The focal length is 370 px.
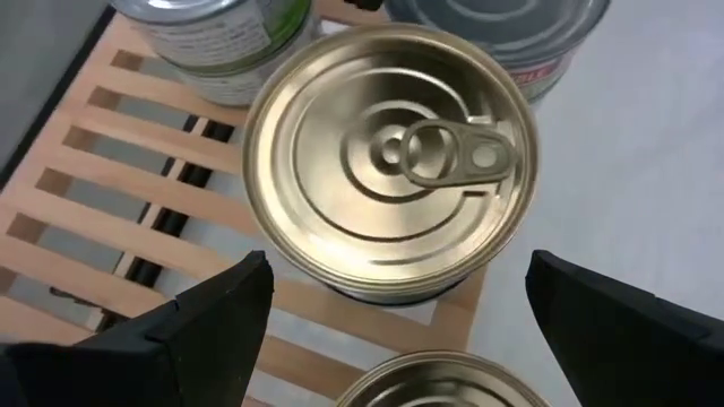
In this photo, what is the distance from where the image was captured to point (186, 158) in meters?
0.201

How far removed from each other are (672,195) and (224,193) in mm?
390

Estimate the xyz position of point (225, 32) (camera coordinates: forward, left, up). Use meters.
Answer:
(0.149, 0.057, 0.071)

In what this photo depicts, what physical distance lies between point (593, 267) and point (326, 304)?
27.3 cm

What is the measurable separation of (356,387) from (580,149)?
0.346 metres

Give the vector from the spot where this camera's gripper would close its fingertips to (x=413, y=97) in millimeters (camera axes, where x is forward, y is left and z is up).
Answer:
(6, -5, 53)

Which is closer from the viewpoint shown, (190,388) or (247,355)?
(190,388)

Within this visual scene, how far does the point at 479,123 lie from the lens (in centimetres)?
11.2

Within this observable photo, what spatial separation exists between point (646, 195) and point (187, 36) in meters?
0.393

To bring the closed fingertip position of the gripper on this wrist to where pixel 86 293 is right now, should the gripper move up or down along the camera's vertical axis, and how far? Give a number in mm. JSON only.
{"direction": "down", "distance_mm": 25}

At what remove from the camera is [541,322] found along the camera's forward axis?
0.321ft

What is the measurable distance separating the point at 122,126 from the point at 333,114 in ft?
0.534

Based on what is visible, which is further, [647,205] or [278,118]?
[647,205]

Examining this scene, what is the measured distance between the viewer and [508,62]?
0.425ft

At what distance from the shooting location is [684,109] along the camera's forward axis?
0.363 m

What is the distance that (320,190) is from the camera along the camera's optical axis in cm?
10.9

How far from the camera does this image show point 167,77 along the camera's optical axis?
221 millimetres

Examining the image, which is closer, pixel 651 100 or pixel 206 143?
pixel 206 143

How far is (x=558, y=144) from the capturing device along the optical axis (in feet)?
1.199

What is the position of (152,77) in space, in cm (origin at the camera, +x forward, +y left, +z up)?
(21.7, 12.8, 7.7)

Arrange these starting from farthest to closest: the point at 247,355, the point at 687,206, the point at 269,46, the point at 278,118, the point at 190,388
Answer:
the point at 687,206, the point at 269,46, the point at 278,118, the point at 247,355, the point at 190,388

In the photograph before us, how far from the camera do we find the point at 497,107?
0.367 feet

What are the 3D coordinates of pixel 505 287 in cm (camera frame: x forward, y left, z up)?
(32.8, -12.5, -7.3)

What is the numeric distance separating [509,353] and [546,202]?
0.143 metres

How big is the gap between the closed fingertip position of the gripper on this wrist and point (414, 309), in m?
0.064

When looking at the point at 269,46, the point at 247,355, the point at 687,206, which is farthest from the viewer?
the point at 687,206

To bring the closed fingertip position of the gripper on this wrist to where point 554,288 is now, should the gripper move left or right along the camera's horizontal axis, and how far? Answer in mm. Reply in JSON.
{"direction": "right", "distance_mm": 37}
